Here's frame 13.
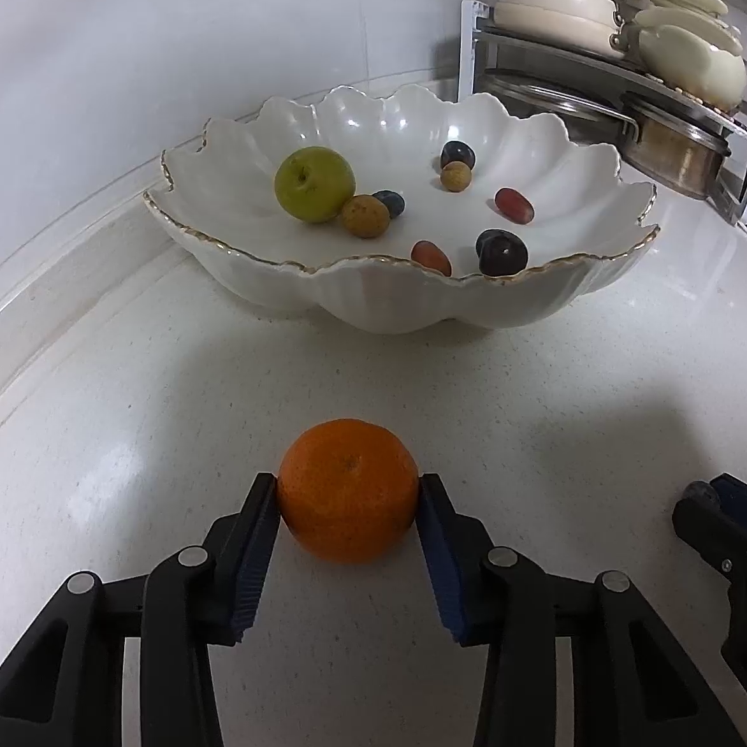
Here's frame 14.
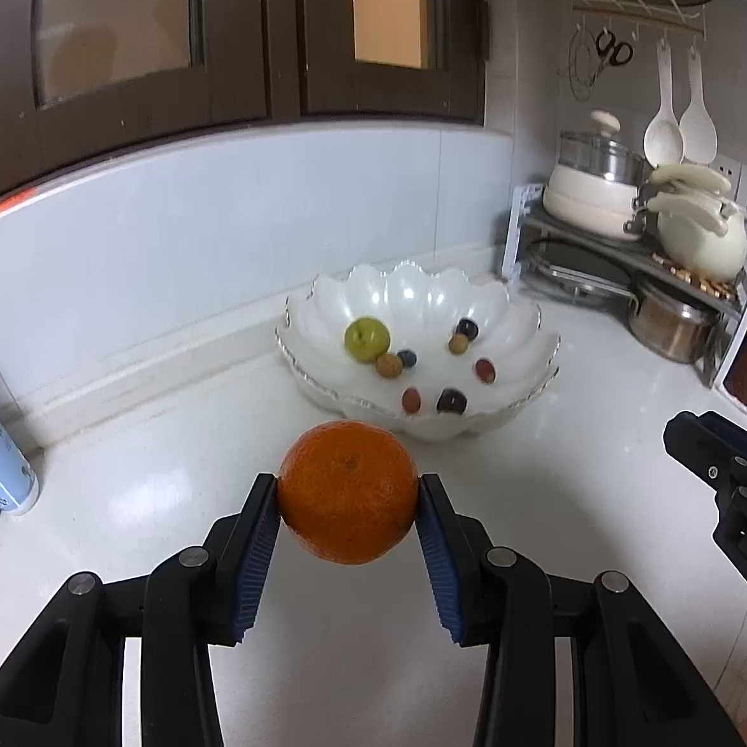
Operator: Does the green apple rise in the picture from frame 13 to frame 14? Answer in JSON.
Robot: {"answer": "no"}
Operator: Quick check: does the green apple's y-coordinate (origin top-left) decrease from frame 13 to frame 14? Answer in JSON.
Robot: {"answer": "no"}
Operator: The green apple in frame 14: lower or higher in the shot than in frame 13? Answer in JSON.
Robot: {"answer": "lower"}
